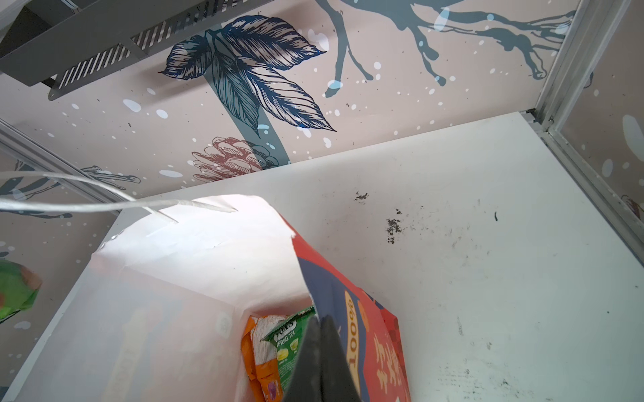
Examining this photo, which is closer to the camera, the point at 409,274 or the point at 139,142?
the point at 409,274

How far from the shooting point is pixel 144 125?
554mm

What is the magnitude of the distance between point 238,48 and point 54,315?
2.437ft

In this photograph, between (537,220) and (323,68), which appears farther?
(323,68)

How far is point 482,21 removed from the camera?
1.213 feet

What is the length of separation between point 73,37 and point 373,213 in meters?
0.470

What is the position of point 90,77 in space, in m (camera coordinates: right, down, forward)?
(-0.324, -0.158, 0.317)

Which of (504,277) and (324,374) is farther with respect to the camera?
(504,277)

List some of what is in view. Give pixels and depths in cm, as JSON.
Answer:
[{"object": "orange packet", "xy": [259, 351], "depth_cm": 29.3}, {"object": "table", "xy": [393, 226], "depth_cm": 40.6}, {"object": "green packet", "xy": [285, 344], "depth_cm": 27.4}]

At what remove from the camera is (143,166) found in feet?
2.155

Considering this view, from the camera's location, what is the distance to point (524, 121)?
441mm

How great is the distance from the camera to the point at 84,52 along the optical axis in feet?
0.905

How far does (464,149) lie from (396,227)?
211 millimetres

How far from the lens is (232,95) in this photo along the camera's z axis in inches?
19.33

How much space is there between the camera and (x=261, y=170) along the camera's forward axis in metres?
0.642

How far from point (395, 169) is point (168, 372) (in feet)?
1.487

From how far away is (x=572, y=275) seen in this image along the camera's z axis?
290 mm

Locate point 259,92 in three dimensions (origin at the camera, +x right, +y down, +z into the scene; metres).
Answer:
(-0.131, -0.210, 0.483)
